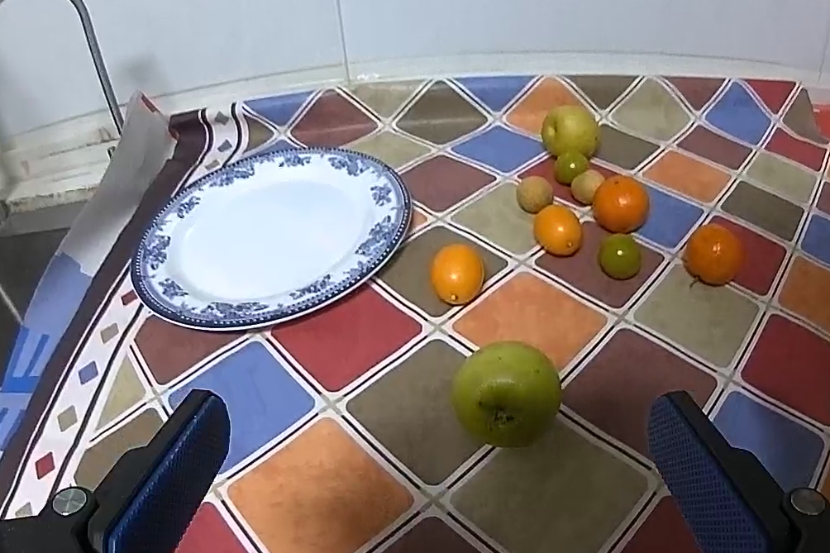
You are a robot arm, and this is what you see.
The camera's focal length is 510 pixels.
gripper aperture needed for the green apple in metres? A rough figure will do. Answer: Around 0.05 m across.
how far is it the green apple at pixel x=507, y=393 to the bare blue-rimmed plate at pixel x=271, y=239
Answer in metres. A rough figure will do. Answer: Around 0.23 m, point to point.
